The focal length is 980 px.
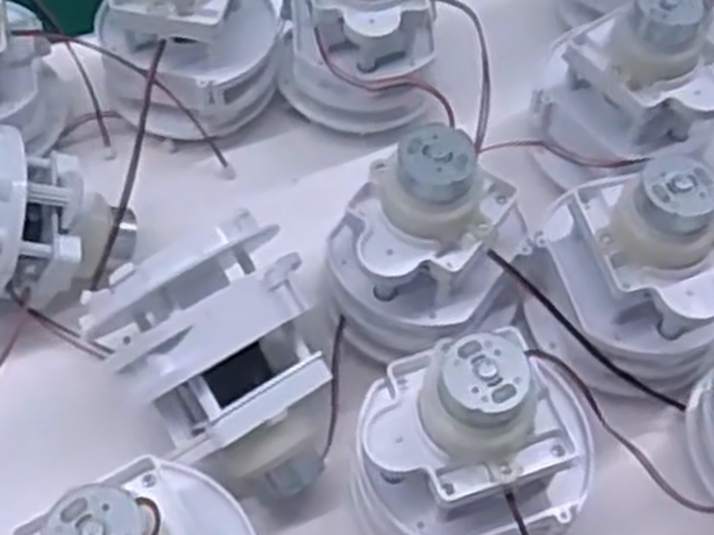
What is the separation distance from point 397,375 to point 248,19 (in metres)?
0.18

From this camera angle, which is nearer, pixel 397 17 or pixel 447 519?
pixel 447 519

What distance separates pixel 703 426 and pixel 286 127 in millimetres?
201

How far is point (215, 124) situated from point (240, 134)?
0.02m

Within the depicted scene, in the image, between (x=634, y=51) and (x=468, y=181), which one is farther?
(x=634, y=51)

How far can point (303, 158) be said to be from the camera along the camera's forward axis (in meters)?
0.40

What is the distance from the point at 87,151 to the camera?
1.316 feet

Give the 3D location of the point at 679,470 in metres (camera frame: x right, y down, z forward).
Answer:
(0.110, 0.069, 0.337)

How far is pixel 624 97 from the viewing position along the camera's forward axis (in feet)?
1.14

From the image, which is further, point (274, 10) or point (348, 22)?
point (274, 10)

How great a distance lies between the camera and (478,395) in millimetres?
254

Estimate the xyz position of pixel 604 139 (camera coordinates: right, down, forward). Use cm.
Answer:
(9.2, -4.8, 36.7)

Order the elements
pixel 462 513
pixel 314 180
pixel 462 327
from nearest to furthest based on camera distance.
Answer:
pixel 462 513
pixel 462 327
pixel 314 180

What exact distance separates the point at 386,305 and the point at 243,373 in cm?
5.2

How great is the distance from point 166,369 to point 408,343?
0.270 ft

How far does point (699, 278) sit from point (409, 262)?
90mm

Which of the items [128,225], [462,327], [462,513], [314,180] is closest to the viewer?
[462,513]

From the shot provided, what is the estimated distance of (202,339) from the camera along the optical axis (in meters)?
0.29

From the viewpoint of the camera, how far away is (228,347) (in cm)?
29.3

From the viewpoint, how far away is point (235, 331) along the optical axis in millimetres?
292

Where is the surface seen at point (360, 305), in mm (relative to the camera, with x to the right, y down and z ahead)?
(1, 13, 327)

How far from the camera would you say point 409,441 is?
0.898ft

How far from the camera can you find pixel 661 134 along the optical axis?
366mm
